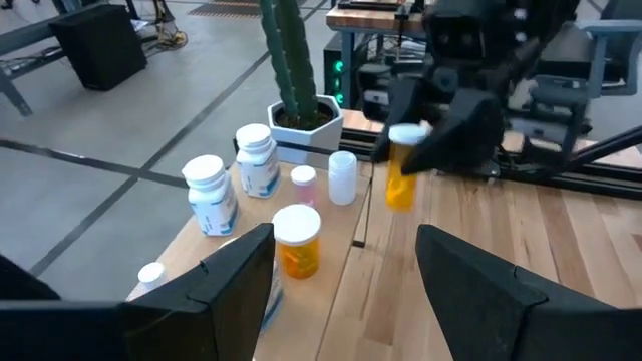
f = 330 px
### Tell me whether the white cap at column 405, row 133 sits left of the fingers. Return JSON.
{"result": false}

